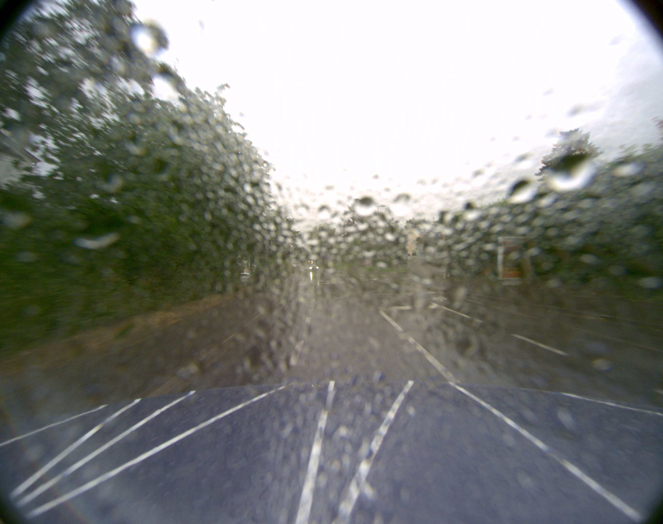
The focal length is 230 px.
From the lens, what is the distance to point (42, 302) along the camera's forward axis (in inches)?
144

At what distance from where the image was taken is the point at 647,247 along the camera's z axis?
6247 mm

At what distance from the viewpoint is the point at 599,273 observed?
763 cm

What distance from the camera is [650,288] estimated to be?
21.2ft

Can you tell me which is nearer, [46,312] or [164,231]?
[46,312]

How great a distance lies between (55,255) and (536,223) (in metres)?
14.3

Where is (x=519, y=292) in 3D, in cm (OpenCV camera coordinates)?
(711, 104, 889)

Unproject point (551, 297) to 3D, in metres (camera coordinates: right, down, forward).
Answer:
(7.21, 1.07, 7.69)

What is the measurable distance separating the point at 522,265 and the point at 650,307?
172 inches

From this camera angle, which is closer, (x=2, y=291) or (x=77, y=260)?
(x=2, y=291)

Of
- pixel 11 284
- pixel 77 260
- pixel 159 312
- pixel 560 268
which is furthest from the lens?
pixel 560 268

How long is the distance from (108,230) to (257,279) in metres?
19.5

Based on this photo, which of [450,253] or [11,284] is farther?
[450,253]

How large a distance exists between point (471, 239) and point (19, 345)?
52.3ft

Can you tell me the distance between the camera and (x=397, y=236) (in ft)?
96.3

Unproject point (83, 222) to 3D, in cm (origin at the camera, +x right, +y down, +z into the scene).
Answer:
(-493, -82, 459)

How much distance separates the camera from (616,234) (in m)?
6.80

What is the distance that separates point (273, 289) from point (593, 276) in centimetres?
1378

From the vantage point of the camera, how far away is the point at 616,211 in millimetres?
6873

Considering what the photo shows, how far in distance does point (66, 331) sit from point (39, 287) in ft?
2.93

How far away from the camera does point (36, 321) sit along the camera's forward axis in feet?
11.5

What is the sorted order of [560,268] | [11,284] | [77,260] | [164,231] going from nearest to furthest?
1. [11,284]
2. [77,260]
3. [164,231]
4. [560,268]

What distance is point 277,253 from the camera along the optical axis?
47222 mm
